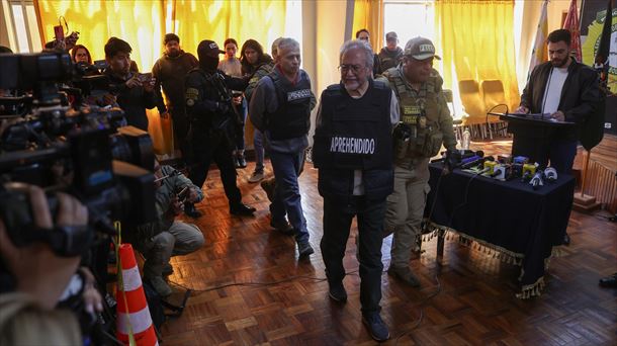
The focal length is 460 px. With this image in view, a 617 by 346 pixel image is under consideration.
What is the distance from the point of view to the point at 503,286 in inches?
107

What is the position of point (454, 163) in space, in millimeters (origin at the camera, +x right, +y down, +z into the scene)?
(880, -58, 2742)

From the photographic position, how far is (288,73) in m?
2.95

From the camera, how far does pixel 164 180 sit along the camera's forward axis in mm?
2307

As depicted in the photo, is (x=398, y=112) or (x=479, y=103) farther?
(x=479, y=103)

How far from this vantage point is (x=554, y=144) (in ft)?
10.7

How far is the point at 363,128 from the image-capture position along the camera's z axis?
210 centimetres

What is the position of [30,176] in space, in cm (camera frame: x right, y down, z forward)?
(-55, 1, 90)

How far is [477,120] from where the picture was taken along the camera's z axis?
7145 millimetres

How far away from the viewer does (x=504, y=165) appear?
271 cm

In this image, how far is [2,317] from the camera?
73 centimetres

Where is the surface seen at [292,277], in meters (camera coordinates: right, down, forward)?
(-0.10, 0.65, 2.83)

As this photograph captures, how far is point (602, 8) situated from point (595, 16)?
0.33ft

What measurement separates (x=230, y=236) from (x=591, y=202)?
3.05 metres

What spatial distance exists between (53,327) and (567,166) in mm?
3432

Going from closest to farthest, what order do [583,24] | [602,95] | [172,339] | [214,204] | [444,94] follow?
[172,339], [444,94], [602,95], [214,204], [583,24]

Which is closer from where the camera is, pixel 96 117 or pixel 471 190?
pixel 96 117

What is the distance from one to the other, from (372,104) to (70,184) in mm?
1471

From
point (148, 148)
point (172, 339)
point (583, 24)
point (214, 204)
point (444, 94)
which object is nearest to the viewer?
point (148, 148)

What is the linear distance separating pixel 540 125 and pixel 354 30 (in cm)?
352

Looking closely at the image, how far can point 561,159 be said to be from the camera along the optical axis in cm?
327

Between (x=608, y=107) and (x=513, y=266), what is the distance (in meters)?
3.12

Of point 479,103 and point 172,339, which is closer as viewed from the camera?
point 172,339
